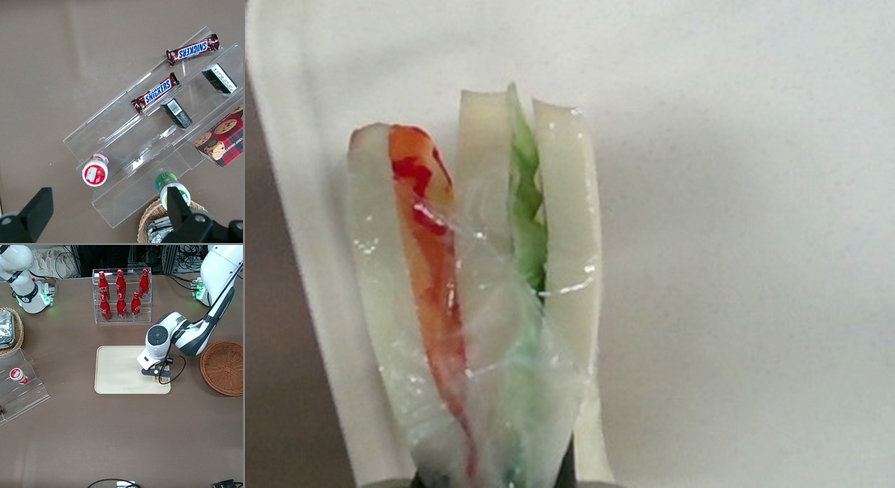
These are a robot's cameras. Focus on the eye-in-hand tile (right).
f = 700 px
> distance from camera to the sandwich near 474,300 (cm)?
13.9 centimeters
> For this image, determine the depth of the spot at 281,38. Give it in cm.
19.2 centimeters
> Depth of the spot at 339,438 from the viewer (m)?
0.237 meters
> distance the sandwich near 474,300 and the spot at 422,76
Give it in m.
0.085 meters
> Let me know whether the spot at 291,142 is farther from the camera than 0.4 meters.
no
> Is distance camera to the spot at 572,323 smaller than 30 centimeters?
yes
